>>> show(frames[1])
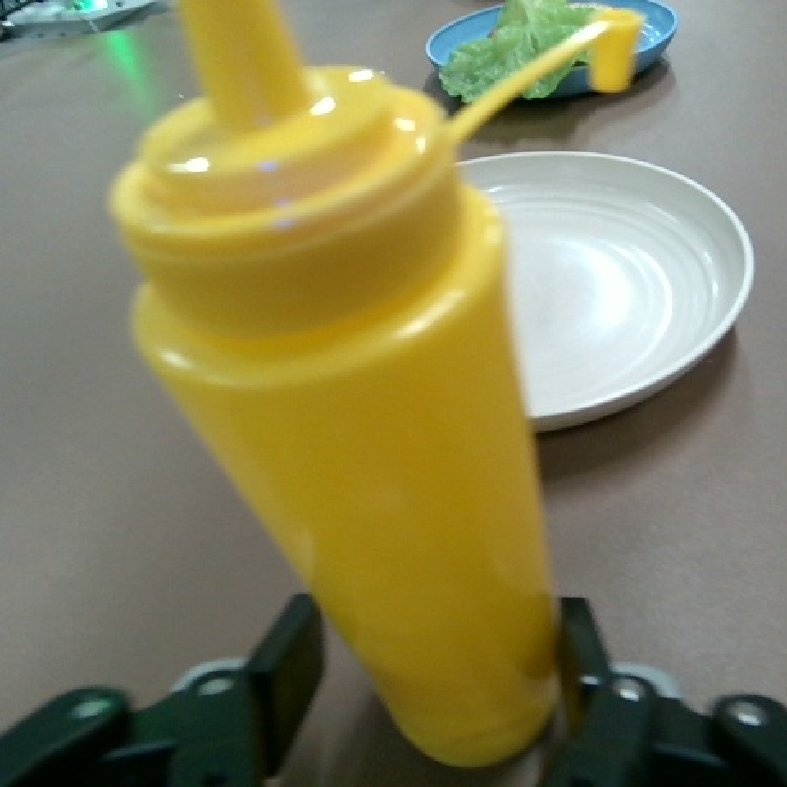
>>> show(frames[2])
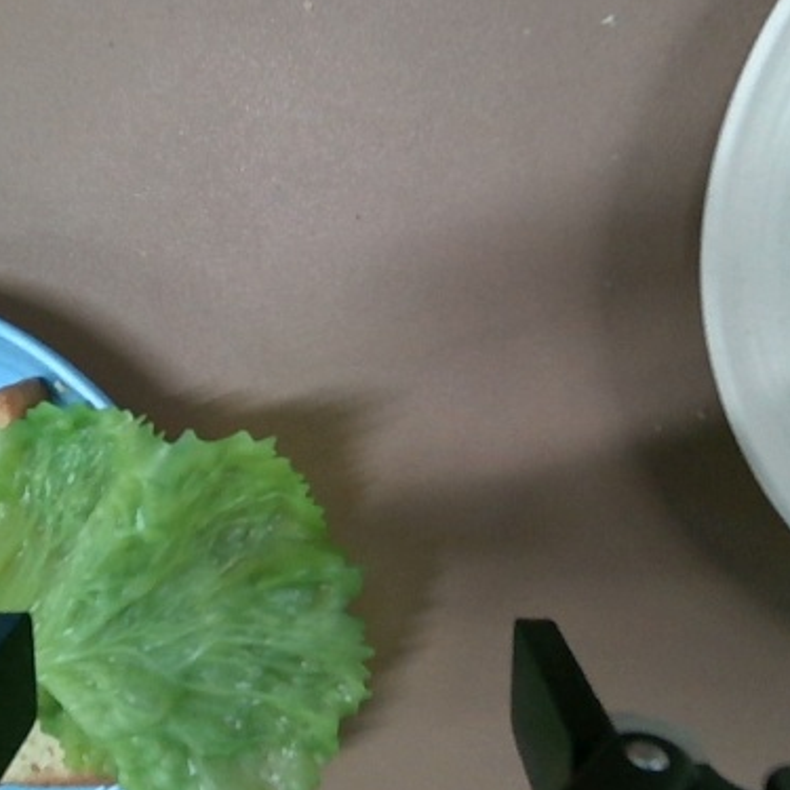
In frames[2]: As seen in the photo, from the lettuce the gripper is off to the right.
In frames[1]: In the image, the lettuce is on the right.
